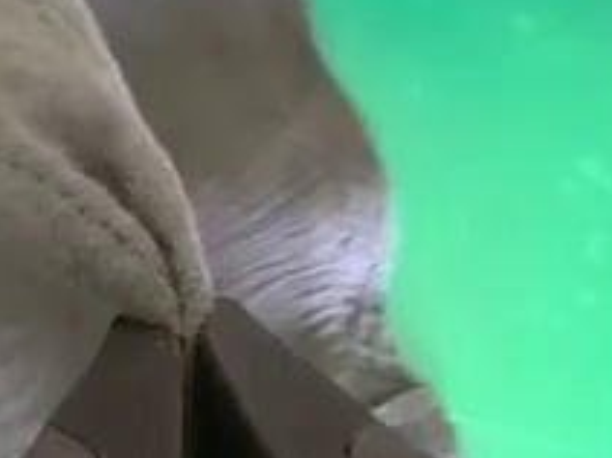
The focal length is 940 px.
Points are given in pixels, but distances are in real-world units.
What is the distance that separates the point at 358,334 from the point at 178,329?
0.210 metres

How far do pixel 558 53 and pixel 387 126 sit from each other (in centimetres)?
7.0

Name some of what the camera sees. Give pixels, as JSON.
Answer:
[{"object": "shirt", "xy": [129, 268]}]

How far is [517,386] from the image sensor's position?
12.89 inches

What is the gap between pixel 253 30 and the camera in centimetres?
30.7

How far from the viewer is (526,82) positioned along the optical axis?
1.132 feet

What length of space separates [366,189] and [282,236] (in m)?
0.035

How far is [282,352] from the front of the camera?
3.69 inches

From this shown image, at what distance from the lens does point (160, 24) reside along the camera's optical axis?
29.4cm

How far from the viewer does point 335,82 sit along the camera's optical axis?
0.317m

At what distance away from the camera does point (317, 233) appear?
0.299 m

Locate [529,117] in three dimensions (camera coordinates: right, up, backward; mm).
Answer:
(72, 38, -344)

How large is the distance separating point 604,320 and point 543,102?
75 mm

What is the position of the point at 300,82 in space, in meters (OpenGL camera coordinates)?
(-0.003, 0.047, -0.310)

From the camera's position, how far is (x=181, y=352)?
9.2 centimetres
